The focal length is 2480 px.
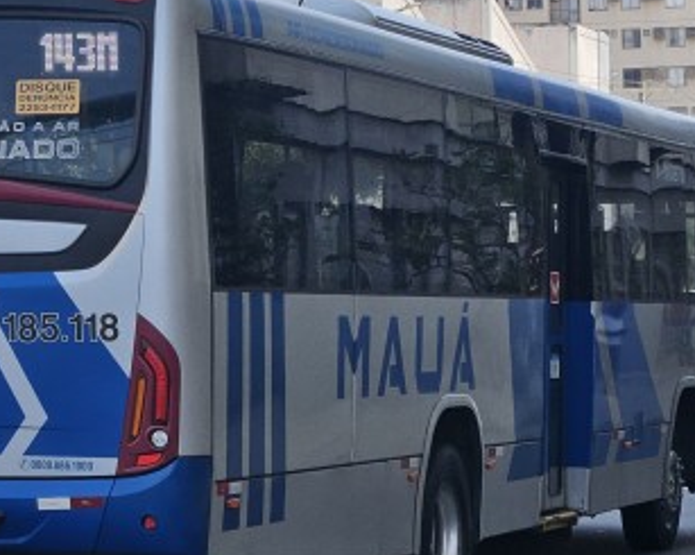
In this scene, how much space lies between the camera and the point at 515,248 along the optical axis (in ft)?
48.9

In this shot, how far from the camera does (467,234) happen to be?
46.1 ft

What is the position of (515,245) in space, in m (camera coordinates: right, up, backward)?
(1.00, 0.19, -14.91)

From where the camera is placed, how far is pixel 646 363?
17.5 metres

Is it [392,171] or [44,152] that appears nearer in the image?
[44,152]

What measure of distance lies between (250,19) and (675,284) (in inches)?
296

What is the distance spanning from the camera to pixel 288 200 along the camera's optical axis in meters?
11.8

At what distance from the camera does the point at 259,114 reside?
11526 millimetres

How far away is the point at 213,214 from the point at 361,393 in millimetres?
1815

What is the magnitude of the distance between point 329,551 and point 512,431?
9.90 feet

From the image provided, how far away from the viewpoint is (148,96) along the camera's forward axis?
423 inches

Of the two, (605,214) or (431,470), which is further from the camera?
(605,214)

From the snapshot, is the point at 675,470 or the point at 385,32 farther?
the point at 675,470

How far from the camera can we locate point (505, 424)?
14629 mm

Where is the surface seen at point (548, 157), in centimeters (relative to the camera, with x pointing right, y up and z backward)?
(126, 75, -1557)

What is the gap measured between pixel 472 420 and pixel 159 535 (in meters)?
3.83

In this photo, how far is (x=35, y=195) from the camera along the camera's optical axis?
10.7 meters

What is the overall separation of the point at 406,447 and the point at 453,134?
197 cm

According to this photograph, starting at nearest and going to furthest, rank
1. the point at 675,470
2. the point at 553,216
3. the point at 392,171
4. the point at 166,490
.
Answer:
the point at 166,490
the point at 392,171
the point at 553,216
the point at 675,470

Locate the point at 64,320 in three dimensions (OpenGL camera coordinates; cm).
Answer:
(-122, -19, -1066)

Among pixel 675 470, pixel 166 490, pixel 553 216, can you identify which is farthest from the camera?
pixel 675 470

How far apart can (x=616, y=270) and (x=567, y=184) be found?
4.02ft

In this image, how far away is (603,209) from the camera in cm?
1670
